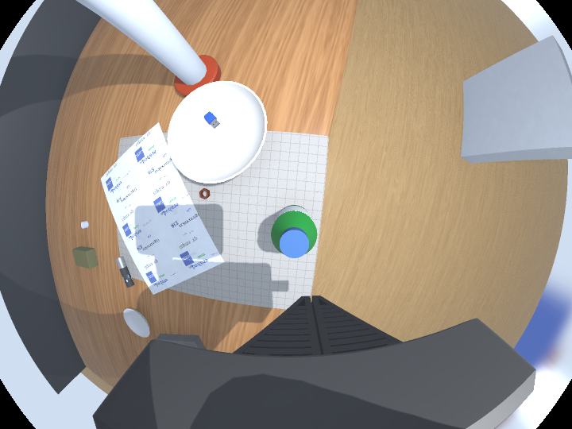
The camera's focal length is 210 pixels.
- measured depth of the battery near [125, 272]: 14 inches
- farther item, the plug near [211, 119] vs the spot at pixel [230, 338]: the spot at pixel [230, 338]
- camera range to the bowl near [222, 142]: 12 inches
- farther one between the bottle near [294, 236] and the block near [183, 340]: the block
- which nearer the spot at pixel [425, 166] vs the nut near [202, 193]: the nut near [202, 193]
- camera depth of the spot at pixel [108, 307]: 15 inches
